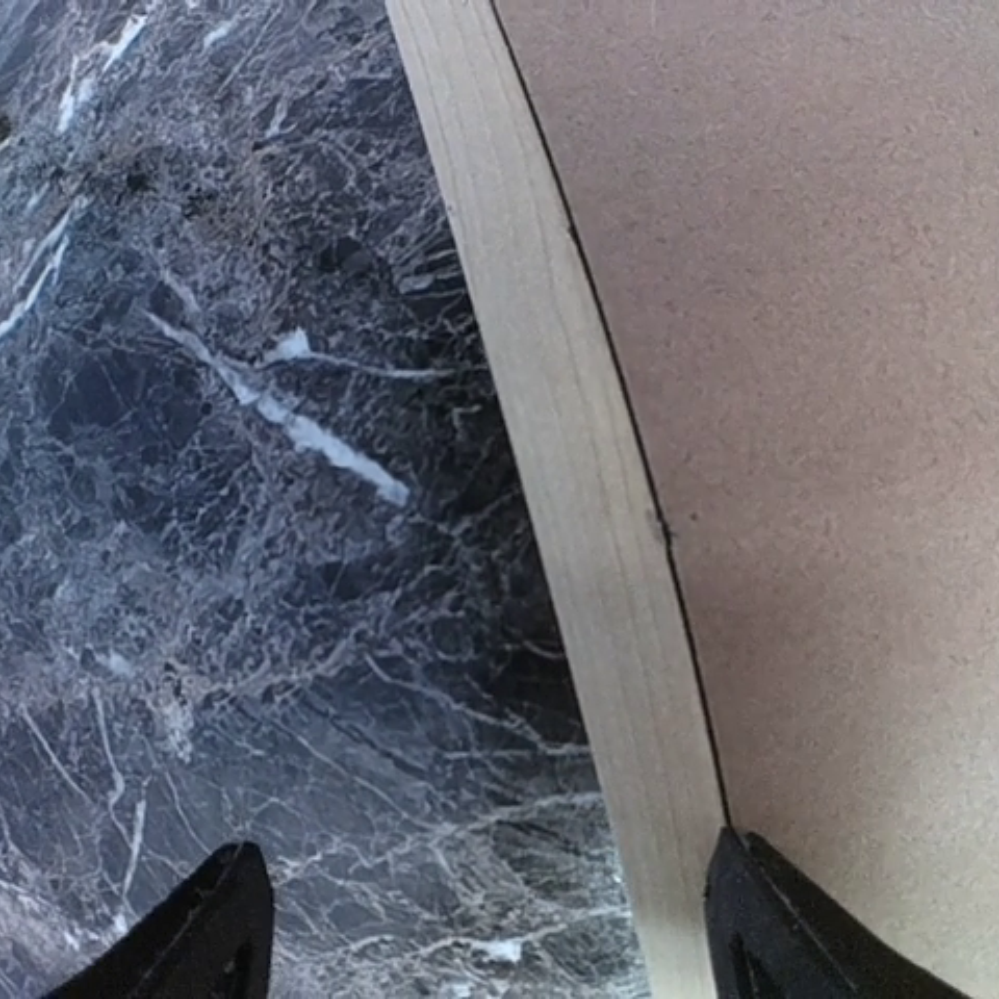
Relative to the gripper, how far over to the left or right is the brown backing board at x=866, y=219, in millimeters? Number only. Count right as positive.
62

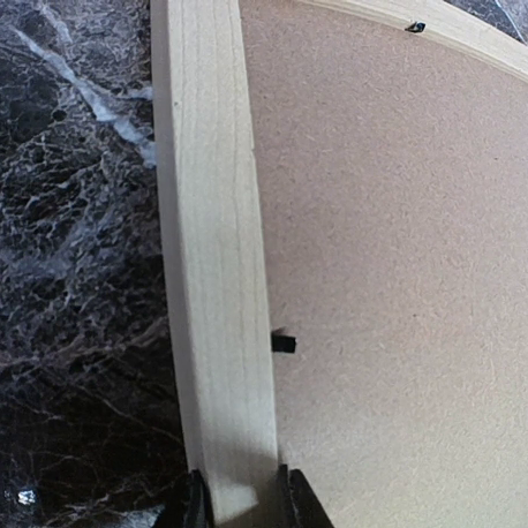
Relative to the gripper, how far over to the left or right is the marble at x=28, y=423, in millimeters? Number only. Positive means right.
-57

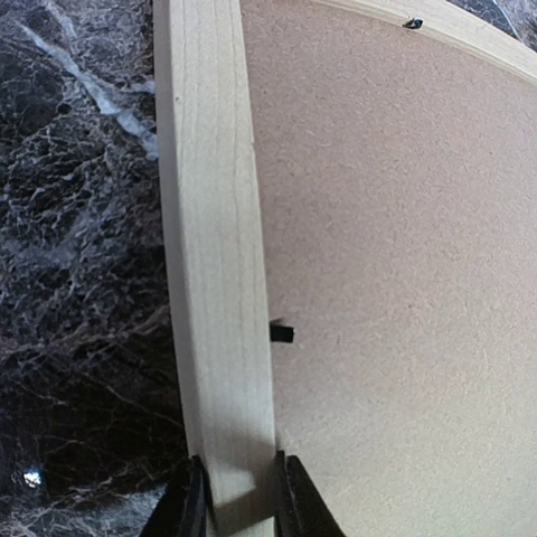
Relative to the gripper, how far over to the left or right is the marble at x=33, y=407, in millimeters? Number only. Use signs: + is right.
-57

